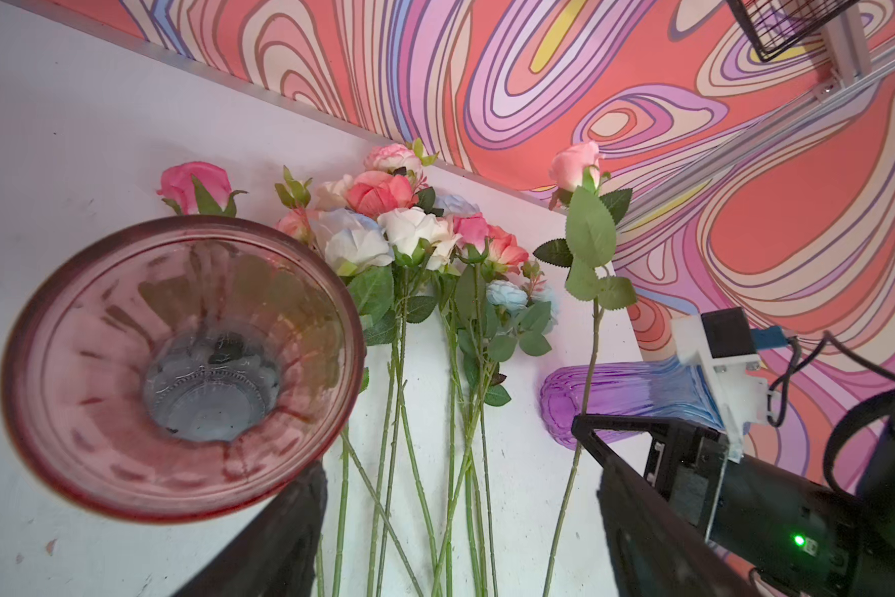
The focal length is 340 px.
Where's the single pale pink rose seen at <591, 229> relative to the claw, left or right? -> right
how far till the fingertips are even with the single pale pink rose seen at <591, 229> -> 8.7 inches
